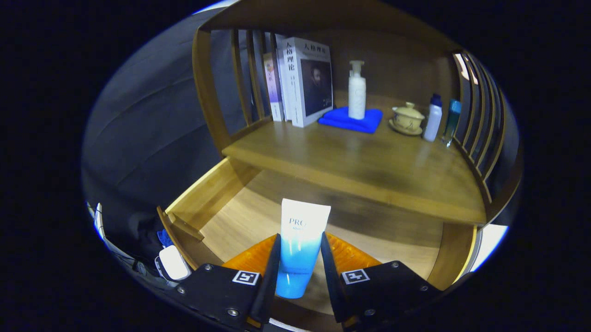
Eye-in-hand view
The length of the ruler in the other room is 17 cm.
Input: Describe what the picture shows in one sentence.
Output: A gripper holds a tube in front of an open wooden drawer, below a shelf with books, bottles and a lidded cup.
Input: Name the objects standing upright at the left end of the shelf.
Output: Books
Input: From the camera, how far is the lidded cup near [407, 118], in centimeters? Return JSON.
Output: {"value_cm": 25.6}
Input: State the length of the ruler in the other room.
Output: The ruler in the other room is 17 cm long.
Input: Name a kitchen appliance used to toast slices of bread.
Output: A toaster
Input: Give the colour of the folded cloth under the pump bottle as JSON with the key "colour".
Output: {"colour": "blue"}
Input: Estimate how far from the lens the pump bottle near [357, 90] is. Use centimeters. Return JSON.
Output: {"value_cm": 29.5}
